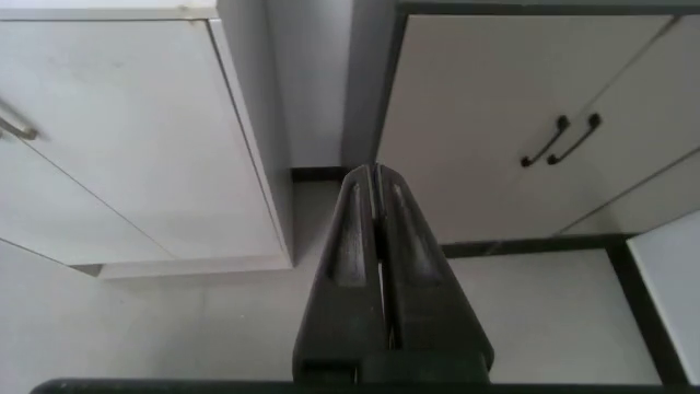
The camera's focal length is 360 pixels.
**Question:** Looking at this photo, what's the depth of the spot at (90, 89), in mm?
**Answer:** It's about 438 mm away.

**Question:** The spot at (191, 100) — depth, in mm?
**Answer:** Close to 461 mm.

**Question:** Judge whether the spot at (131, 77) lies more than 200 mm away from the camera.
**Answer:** yes

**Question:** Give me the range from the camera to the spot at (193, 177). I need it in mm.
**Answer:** 620 mm or so.

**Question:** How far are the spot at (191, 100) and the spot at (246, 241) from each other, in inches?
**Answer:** I'd say 18.9 in.

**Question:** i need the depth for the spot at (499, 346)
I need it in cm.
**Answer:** 109.8 cm.

